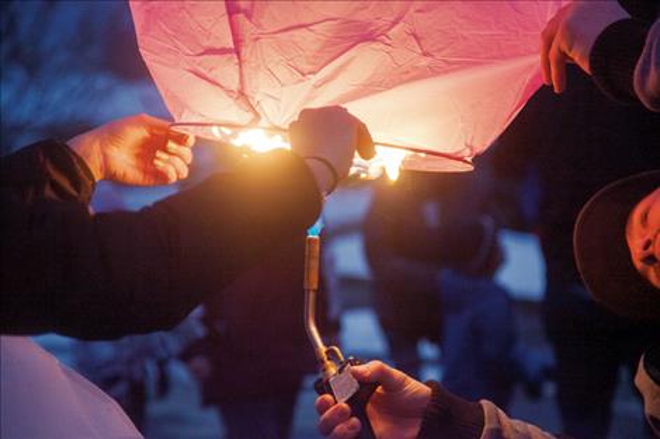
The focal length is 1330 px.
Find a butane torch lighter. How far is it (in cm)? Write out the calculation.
Pixel: (333, 355)
Edge pixels: (308, 236), (361, 438)
Apparent span = sqrt((361 - 308)**2 + (438 - 236)**2) = 209 px
Actual span ~ 21.9 cm
Distance = focal length * actual span / apparent span = 1330 * 21.9 / 209 = 139.4 cm
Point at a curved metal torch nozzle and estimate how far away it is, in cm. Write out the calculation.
Pixel: (312, 305)
Edge pixels: (308, 236), (323, 375)
Apparent span = sqrt((323 - 308)**2 + (375 - 236)**2) = 140 px
Actual span ~ 14.6 cm
Distance = focal length * actual span / apparent span = 1330 * 14.6 / 140 = 138.7 cm
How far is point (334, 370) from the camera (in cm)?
138.6
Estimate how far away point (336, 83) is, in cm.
129.8
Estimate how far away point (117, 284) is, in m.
1.121
